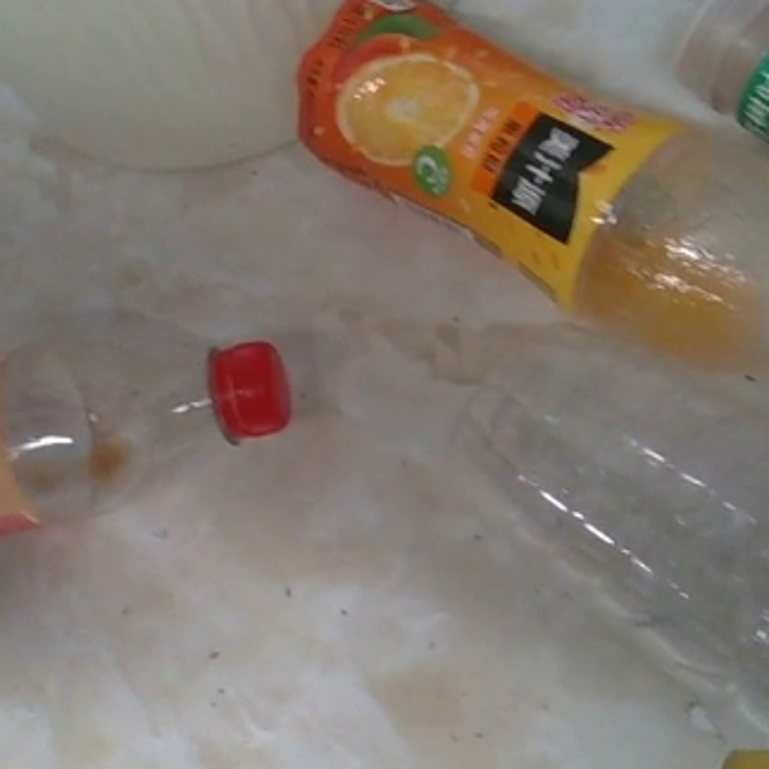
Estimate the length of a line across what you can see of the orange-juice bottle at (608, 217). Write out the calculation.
True size: about 5.5 cm
Opposite edges: (569, 305), (653, 118)
Size in the image = sqrt((653 - 569)^2 + (305 - 118)^2) = 205 px
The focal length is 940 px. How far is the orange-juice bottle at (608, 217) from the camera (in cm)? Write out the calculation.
Depth = focal length * true size / size in the image = 940 * 5.5 / 205 = 25.2 cm
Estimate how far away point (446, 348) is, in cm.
32.0
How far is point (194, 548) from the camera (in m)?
0.322
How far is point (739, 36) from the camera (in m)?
0.278
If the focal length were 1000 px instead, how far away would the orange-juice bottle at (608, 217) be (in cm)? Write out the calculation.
Depth = focal length * true size / size in the image = 1000 * 5.5 / 205 = 26.8 cm
